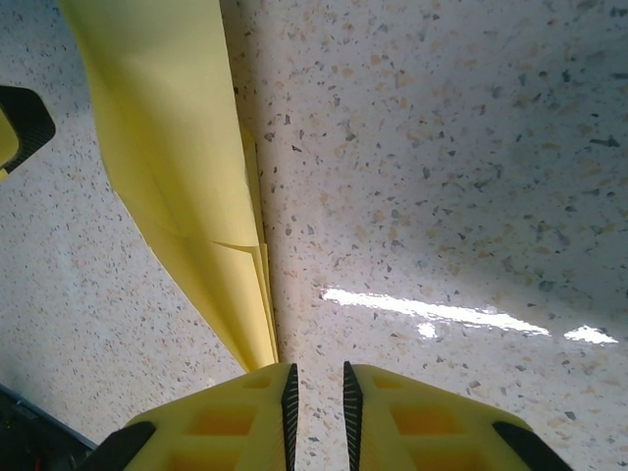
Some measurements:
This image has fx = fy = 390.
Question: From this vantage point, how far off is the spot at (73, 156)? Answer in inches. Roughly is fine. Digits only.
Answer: 8

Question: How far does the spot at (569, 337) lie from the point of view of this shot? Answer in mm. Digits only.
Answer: 104

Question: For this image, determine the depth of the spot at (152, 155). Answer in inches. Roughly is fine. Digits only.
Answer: 6

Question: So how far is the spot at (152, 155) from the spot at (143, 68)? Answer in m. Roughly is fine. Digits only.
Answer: 0.03

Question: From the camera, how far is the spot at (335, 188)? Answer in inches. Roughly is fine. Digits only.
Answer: 5

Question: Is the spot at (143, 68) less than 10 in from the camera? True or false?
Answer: True.

